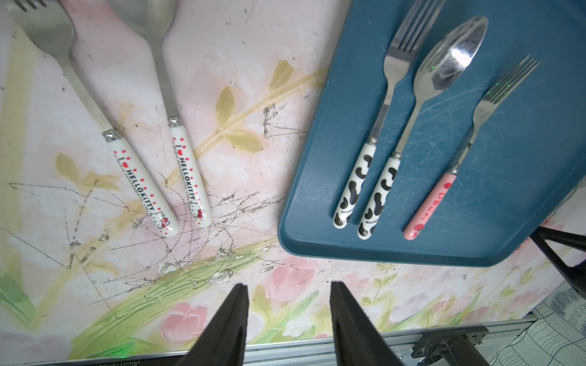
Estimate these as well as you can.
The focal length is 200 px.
So how far away from us is the spot at (490, 148) in this picture, in m? 0.214
Which is nearest the camera out of the spot at (229, 331) and the spot at (180, 316)? spot at (229, 331)
Determine whether the spot at (345, 191) or the spot at (498, 167) is closer to the camera. spot at (345, 191)
Say the depth of the spot at (519, 232). Use m. 0.305
distance from camera to the spot at (123, 282), in m? 0.194
What is the direct line distance between the spot at (180, 316) and the spot at (345, 191), in m? 0.224
